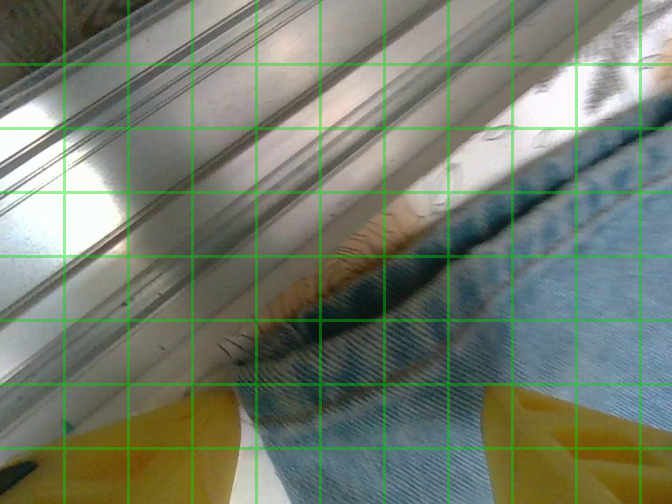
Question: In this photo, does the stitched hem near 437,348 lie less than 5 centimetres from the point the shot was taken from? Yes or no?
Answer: No

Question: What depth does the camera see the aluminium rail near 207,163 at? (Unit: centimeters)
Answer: About 9.7 centimetres from the camera.

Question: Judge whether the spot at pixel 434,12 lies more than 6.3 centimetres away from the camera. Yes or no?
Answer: Yes

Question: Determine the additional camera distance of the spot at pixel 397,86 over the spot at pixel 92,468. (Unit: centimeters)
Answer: 3.8 centimetres more distance.

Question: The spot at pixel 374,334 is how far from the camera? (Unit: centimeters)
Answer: I'd estimate 9.6 centimetres.

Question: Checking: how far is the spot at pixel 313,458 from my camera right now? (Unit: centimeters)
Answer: The depth is 9.8 centimetres.

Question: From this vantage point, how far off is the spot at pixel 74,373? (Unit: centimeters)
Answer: I'd estimate 8.7 centimetres.

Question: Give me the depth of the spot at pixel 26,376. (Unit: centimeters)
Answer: 8.5 centimetres or so.

